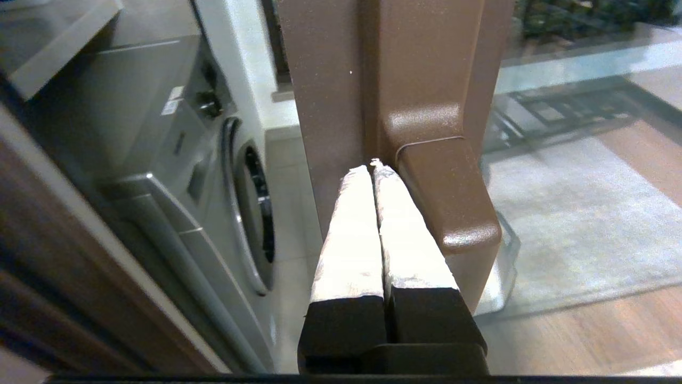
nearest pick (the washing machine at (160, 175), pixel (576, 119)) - the washing machine at (160, 175)
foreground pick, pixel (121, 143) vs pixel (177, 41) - pixel (121, 143)
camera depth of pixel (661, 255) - 1.31 m
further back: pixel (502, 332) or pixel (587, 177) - pixel (587, 177)
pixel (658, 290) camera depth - 1.21 m
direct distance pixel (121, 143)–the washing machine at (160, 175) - 0.10 m
